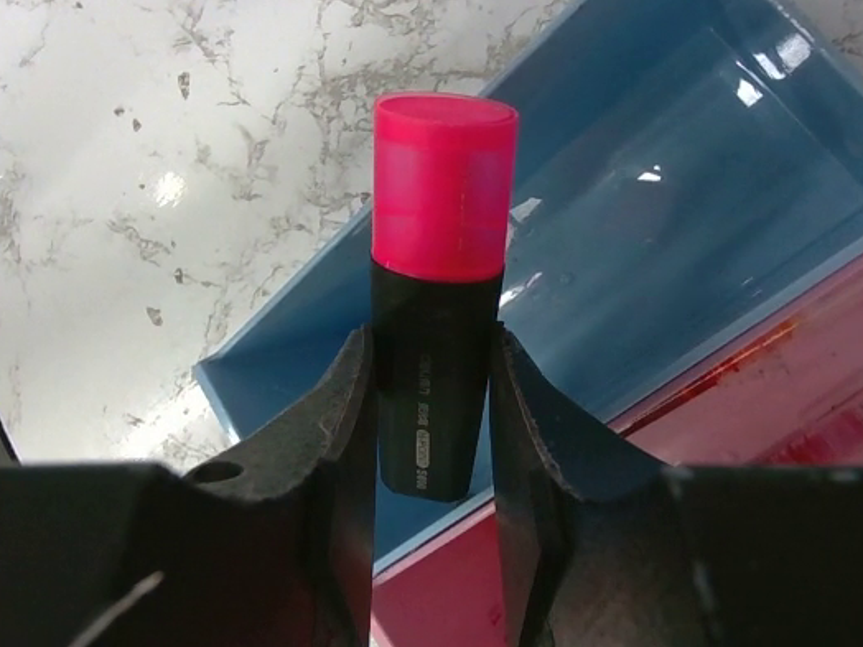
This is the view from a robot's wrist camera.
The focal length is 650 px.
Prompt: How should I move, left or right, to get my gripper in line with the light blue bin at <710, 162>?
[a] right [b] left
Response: a

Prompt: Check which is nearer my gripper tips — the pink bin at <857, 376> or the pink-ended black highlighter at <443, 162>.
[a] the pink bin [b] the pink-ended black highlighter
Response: b

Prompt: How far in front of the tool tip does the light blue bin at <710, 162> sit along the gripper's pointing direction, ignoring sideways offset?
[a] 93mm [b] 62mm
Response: b

